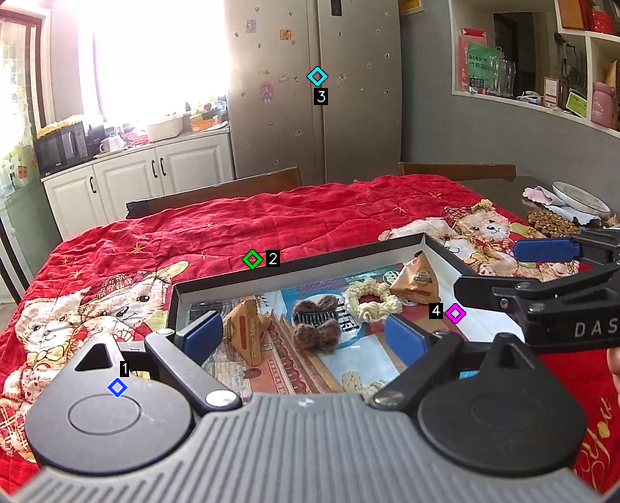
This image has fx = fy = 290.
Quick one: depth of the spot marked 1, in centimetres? 5.4
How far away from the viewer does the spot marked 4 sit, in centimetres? 27.6
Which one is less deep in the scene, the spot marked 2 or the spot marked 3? spot marked 2
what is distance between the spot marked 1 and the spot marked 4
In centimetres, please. 30.5
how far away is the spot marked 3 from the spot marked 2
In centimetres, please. 117.3
